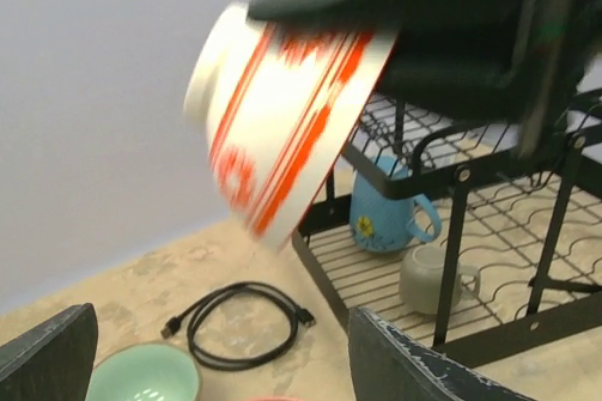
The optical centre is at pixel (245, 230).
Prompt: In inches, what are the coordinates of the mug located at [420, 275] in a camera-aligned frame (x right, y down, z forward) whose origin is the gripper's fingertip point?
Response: (7.5, 0.9, 15.5)

